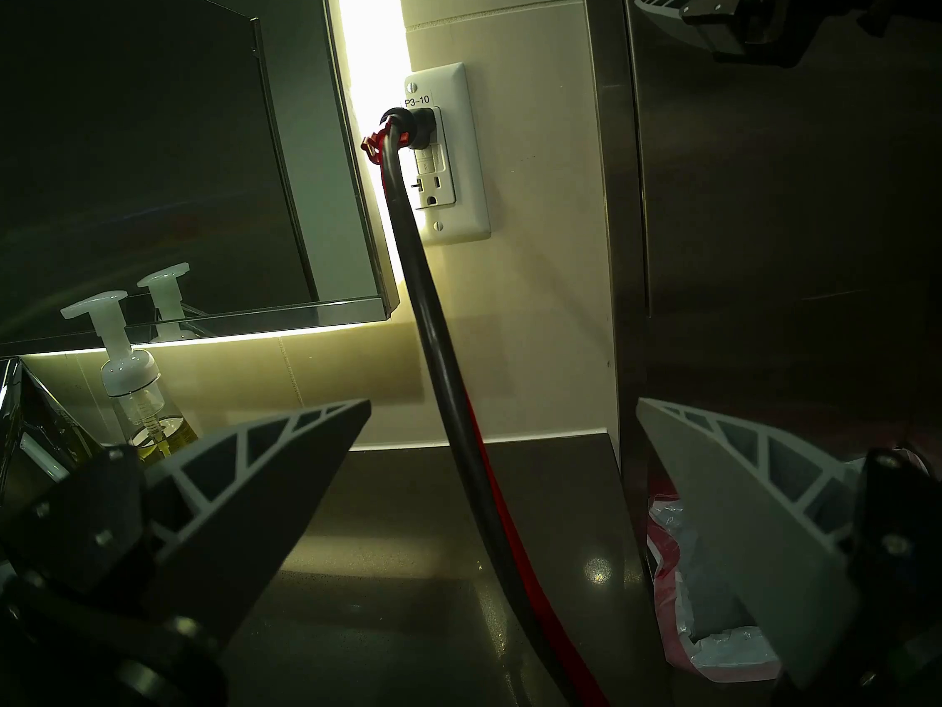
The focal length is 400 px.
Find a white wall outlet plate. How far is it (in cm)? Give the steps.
Pixel: (442, 175)
Endpoints: (425, 70), (453, 242)
Apparent size = √((453 − 425)² + (242 − 70)²) = 174 px
Physical size ≈ 12.0 cm
Distance = focal length × physical size ÷ apparent size = 400 × 12.0 ÷ 174 = 27.6 cm
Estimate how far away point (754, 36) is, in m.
0.160
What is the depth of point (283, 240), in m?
0.255
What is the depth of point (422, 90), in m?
0.267
